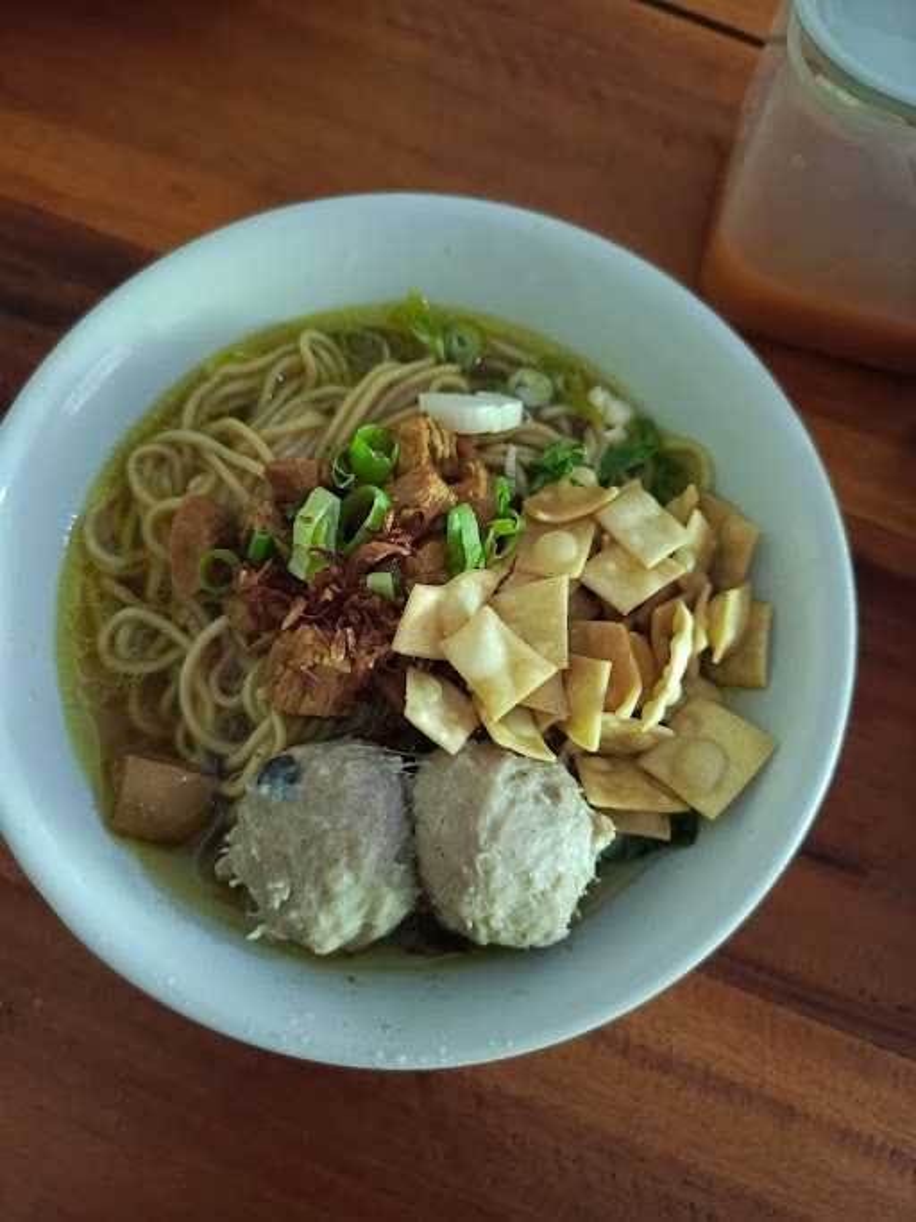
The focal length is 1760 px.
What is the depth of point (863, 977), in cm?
39.5
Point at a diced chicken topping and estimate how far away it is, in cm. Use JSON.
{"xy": [321, 668], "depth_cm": 37.9}
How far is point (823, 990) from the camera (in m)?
0.394
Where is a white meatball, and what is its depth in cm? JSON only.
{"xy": [326, 847], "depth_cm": 35.6}
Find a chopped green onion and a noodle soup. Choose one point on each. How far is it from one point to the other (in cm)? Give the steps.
Chopped green onion: at (315, 534), depth ≈ 38.4 cm
Noodle soup: at (349, 650), depth ≈ 37.8 cm
Difference in the image plane ≈ 2.6 cm
Depth difference = 38.4 − 37.8 = 0.6 cm
Straight-line distance = √(difference in the image plane² + depth difference²) = √(2.6² + 0.6²) = 2.7 cm
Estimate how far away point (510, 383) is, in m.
0.424
